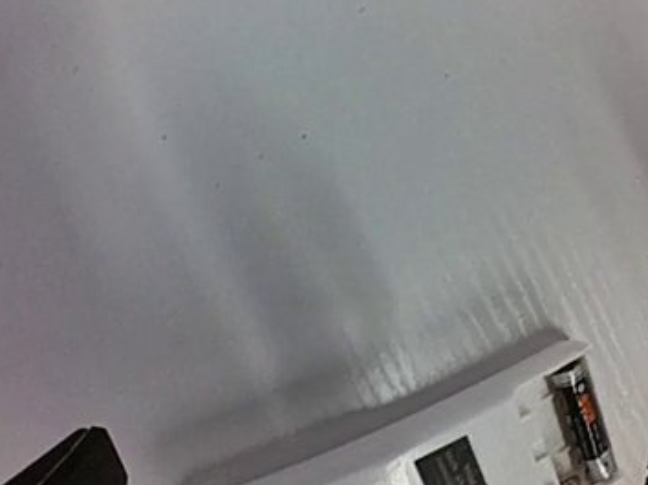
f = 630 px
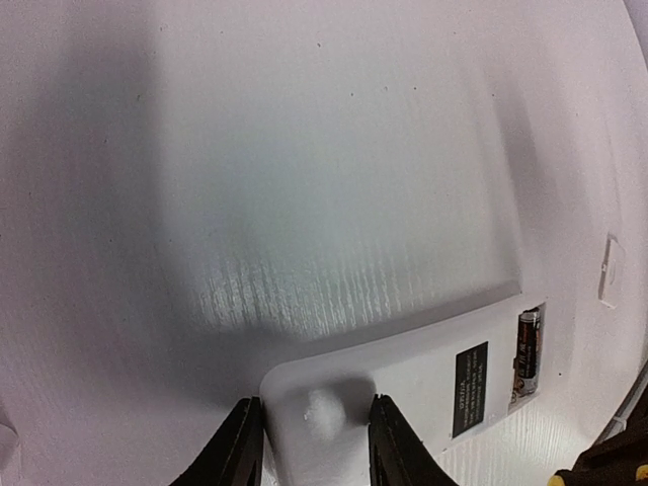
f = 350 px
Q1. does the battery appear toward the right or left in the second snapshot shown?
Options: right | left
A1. right

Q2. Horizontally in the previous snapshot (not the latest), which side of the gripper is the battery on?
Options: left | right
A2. right

